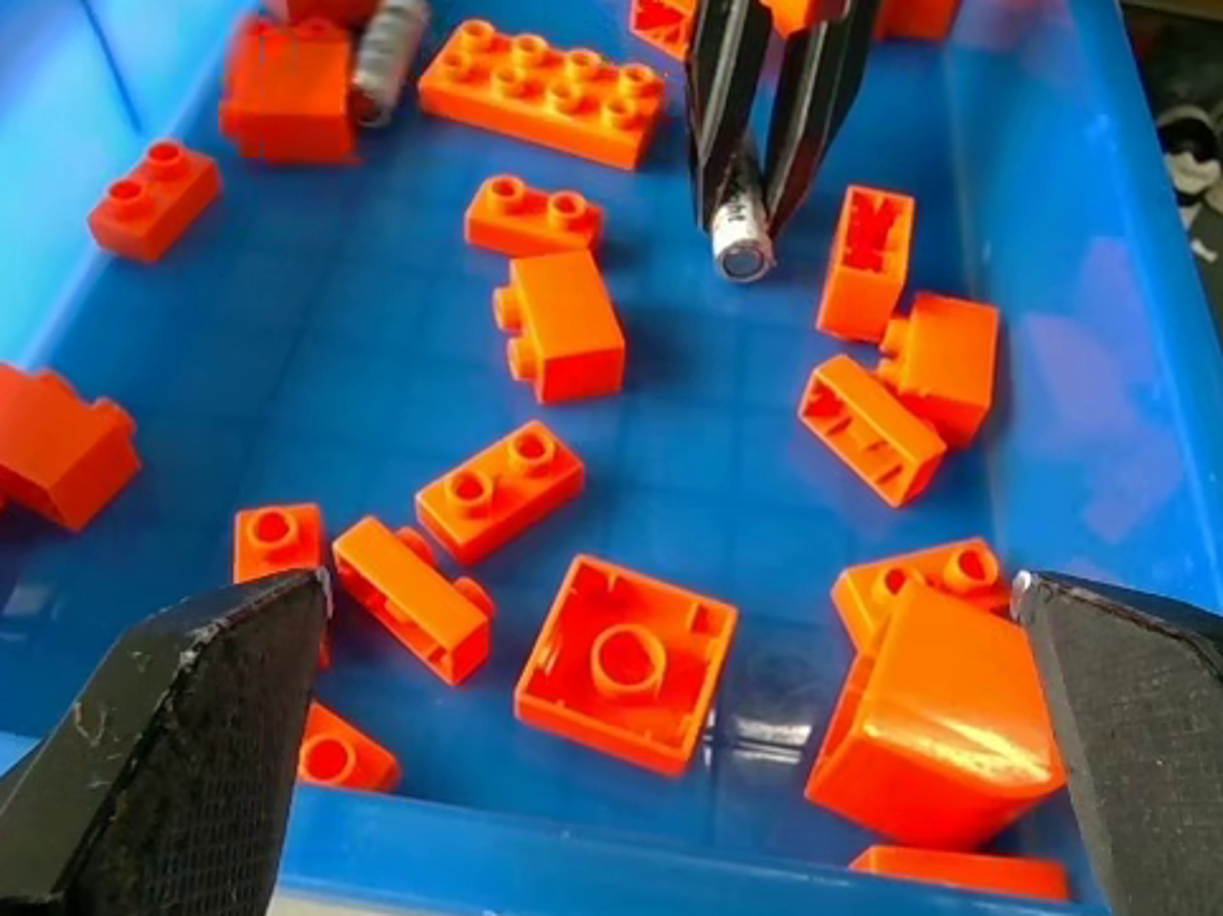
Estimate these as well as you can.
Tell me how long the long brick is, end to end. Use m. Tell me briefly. It measures roughly 0.060m.
